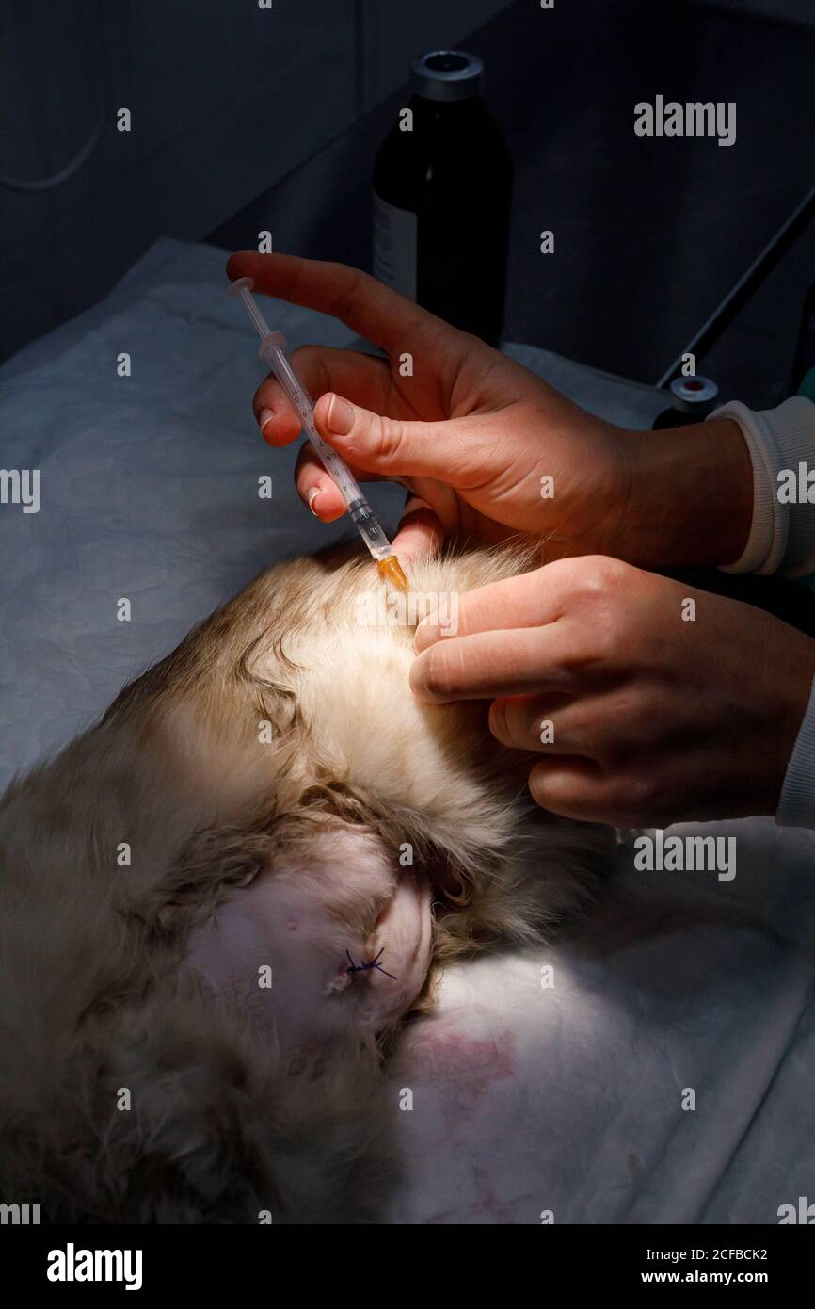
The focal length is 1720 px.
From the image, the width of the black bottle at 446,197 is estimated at 5.1 cm.
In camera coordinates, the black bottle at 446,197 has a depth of 65.0 cm.
